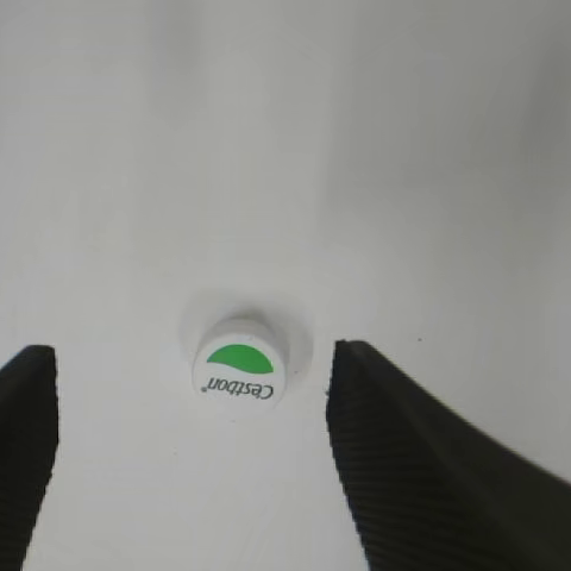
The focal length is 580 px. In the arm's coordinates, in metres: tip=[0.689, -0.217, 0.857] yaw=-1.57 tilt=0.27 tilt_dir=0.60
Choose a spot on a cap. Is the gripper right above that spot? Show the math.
Cap: pixel (239, 370)
Where the gripper would land: (222, 299)
Gap right in the picture ≈ 0.007 m
Gap up in the picture ≈ -0.021 m
Picture right, in the arm's axes = (cos(yaw), sin(yaw)) = (cos(-1.57), sin(-1.57)) = (0.001, -1.000)
Picture up, in the arm's axes = (-sin(yaw), cos(yaw)) = (1.000, 0.001)
Move = gap right × picture right + gap up × picture up = 0.007 × (0.001, -1.000) + (-0.021) × (1.000, 0.001) = (-0.021, -0.007) m
Goal = tip + move = (0.689, -0.217) + (-0.021, -0.007) = (0.668, -0.224) m
Length of the move = √((-0.021)² + (-0.007)²) = 0.022 m
Lined up (within 0.02 m)? 0.022 ≥ 0.02, so no
